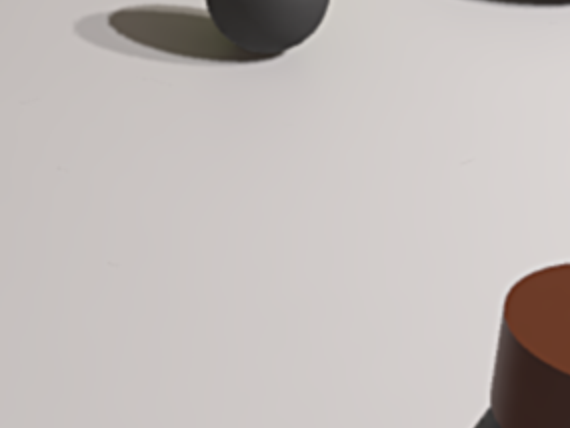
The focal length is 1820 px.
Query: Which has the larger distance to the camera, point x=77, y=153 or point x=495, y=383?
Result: point x=77, y=153
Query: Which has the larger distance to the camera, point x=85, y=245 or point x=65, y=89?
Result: point x=65, y=89
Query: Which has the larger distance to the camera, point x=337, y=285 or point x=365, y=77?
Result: point x=365, y=77
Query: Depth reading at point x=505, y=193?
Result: approximately 506 mm
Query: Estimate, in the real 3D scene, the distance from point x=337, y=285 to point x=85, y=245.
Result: approximately 65 mm
